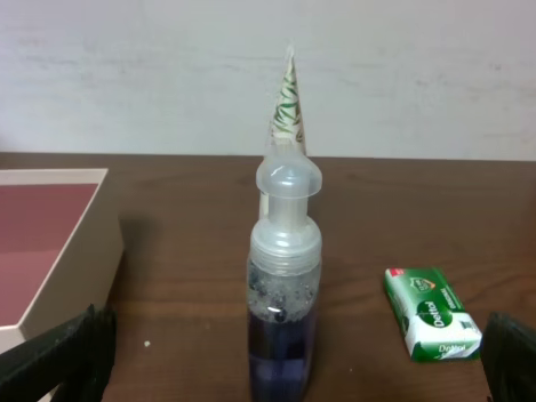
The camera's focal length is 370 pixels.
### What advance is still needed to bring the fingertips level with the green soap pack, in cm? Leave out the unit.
14.4

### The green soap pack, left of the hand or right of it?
right

